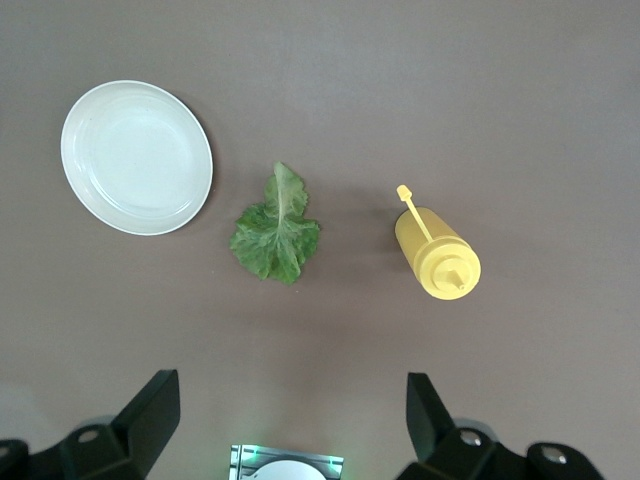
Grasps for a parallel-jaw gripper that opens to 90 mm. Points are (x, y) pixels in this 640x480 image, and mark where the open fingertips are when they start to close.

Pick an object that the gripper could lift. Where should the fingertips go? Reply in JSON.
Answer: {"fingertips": [[405, 269], [484, 255]]}

